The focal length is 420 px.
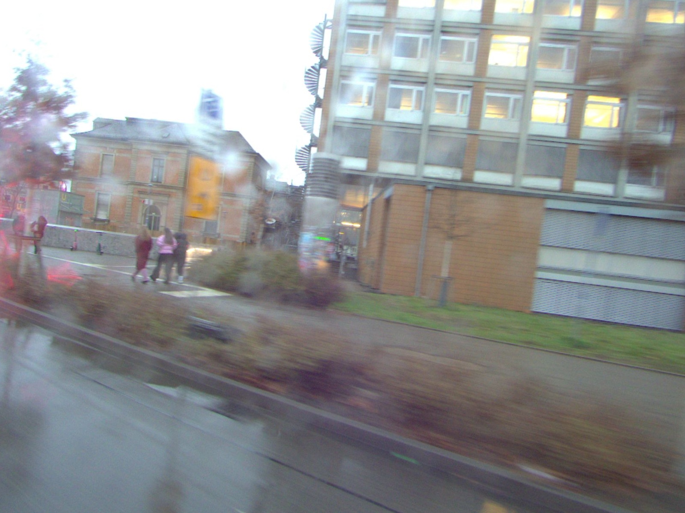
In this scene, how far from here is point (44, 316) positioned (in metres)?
6.67

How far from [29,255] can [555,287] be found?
18574 mm

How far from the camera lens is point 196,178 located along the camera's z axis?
6140 millimetres

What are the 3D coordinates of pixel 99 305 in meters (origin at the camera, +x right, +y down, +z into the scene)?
(-4.01, 0.77, 6.71)

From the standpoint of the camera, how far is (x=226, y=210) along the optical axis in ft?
21.1

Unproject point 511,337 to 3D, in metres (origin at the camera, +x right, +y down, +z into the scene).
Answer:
(3.87, 1.79, 9.92)

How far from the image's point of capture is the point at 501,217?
18.6 m

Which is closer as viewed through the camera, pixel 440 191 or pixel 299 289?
pixel 299 289

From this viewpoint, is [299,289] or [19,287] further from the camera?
[299,289]

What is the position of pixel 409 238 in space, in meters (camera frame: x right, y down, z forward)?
(2.95, -0.77, 18.92)

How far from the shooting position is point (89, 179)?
144ft

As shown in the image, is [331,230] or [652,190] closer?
[652,190]

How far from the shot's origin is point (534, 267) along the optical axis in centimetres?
1840

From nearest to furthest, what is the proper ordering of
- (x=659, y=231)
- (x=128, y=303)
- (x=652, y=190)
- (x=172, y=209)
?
(x=652, y=190) < (x=172, y=209) < (x=128, y=303) < (x=659, y=231)

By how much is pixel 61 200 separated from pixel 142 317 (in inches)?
1434

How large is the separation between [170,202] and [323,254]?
646 cm

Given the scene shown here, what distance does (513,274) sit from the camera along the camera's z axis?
1846 cm

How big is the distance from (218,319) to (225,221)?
1.49 meters

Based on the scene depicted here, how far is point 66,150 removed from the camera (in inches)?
331

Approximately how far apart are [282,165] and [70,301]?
14.5 ft

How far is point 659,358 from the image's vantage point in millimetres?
9127

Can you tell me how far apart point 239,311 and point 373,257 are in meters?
16.1

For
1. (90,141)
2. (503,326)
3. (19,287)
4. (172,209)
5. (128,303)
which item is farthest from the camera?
(90,141)
